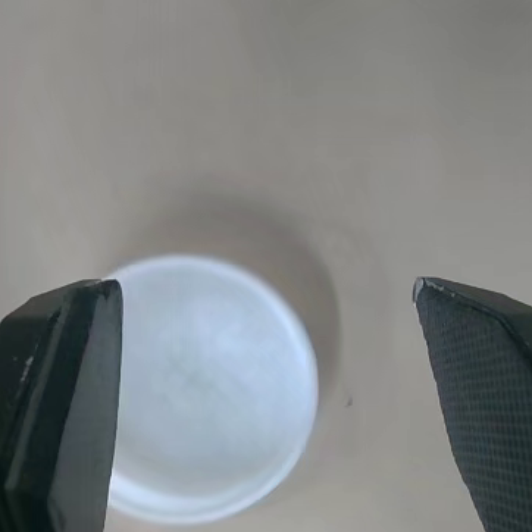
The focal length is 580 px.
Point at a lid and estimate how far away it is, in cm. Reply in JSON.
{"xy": [207, 384], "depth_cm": 13.5}
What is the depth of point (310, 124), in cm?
13.5
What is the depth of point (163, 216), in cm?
13.8
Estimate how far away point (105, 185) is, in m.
0.139
